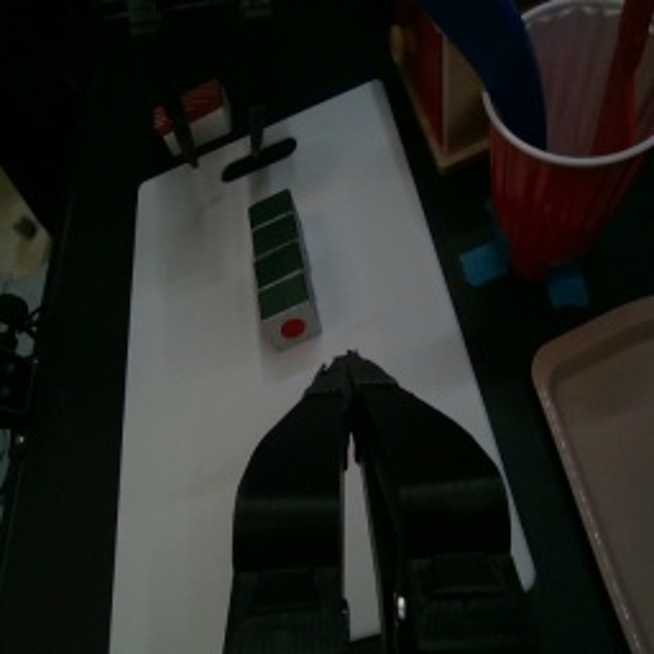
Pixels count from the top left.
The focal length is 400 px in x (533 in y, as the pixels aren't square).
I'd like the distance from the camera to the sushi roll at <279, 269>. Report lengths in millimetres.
285
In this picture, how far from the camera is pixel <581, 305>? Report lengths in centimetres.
25.8
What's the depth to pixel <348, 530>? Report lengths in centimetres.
24.1
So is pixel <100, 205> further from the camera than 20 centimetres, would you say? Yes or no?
yes
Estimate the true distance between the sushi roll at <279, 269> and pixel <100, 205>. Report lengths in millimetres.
288
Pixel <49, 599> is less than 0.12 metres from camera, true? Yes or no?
no
